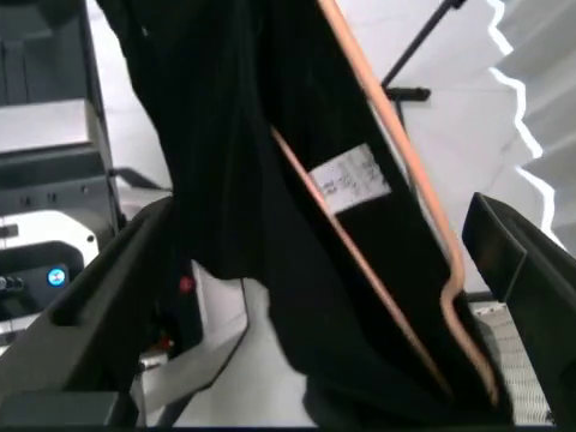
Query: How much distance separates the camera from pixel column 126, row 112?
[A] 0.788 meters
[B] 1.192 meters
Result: B
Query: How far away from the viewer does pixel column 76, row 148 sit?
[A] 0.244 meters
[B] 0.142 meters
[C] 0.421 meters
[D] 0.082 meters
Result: C
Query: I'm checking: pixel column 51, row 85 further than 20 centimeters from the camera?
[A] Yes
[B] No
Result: A
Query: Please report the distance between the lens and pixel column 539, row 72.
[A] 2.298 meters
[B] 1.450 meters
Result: B
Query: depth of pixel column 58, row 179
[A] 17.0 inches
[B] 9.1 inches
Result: A
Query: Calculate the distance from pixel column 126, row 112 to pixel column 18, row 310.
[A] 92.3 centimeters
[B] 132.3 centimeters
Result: A
